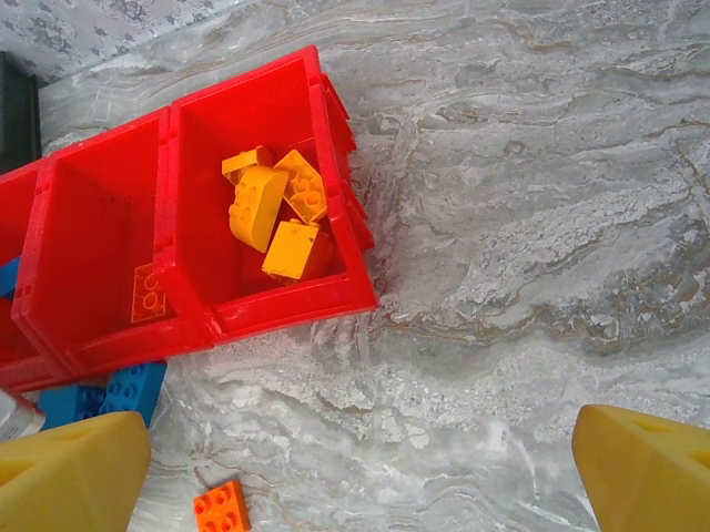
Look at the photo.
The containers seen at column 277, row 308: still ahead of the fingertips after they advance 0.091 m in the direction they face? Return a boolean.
true
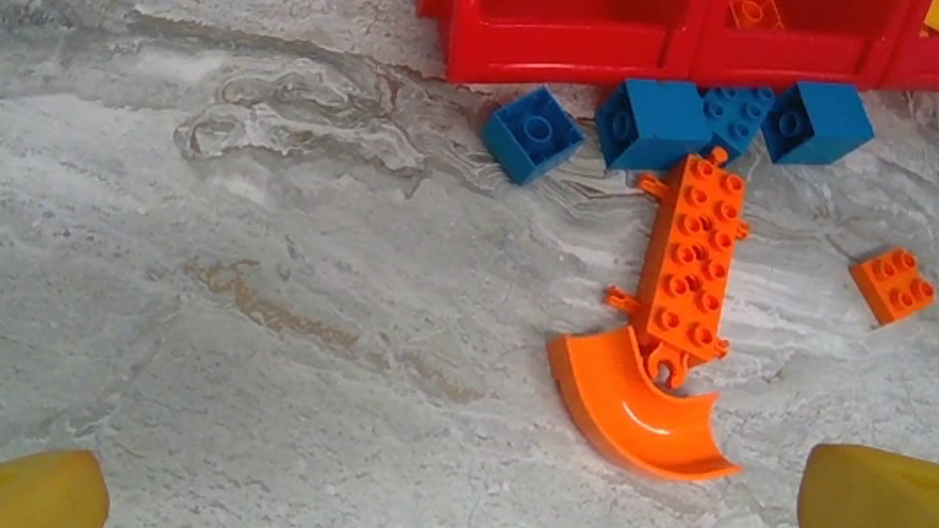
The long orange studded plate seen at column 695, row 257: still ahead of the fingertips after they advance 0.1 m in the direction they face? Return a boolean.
true
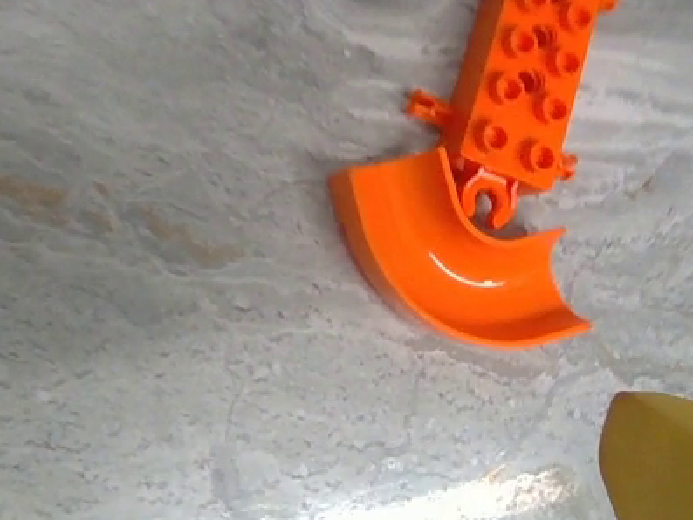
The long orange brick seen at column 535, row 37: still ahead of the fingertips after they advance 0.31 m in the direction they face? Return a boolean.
false
